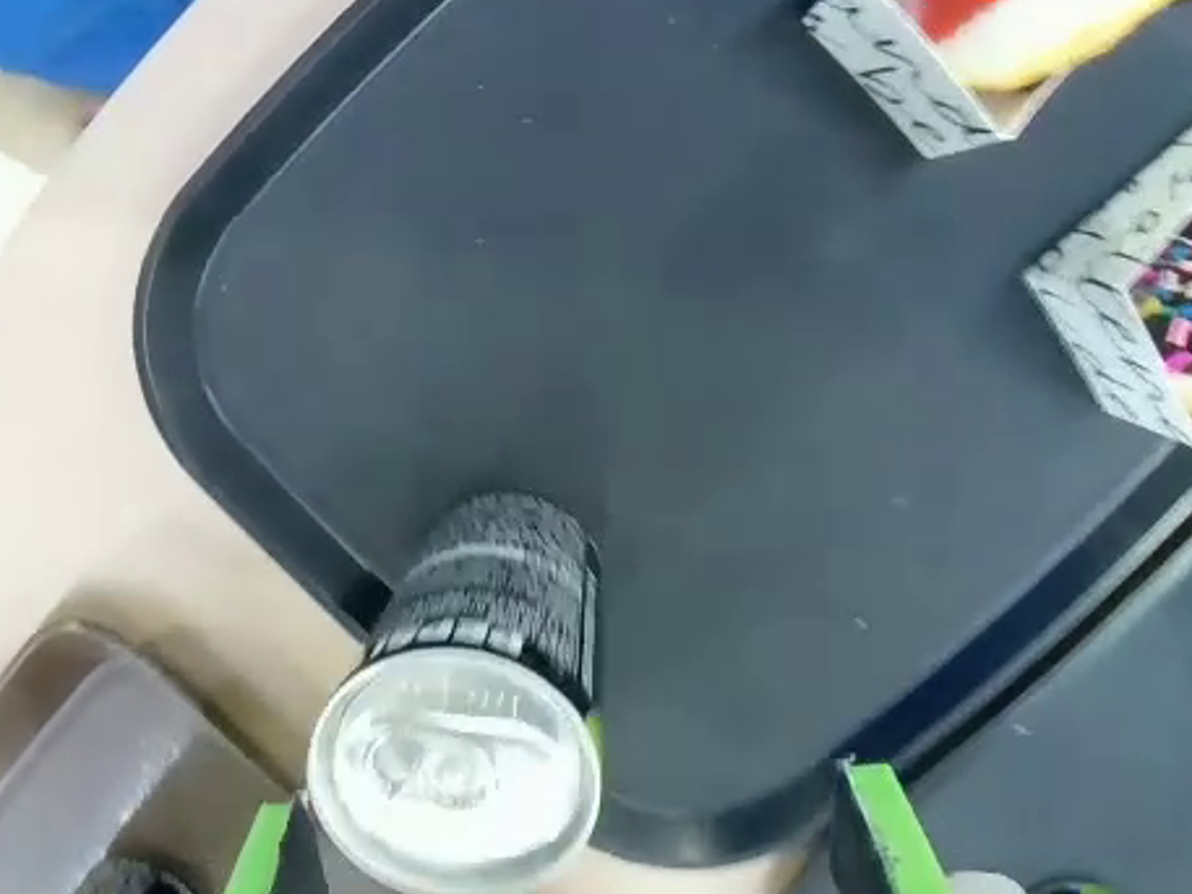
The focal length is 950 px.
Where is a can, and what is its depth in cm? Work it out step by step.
Position in the image: (452, 762)
Endpoints: (331, 700), (592, 697)
Size in the image = √((592 - 331)² + (700 - 697)²) = 261 px
Physical size ≈ 4.4 cm
Distance from the camera = focal length × physical size / size in the image = 950 × 4.4 / 261 = 16.0 cm
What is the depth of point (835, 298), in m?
0.239
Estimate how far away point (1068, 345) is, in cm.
23.8
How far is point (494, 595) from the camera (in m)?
0.177
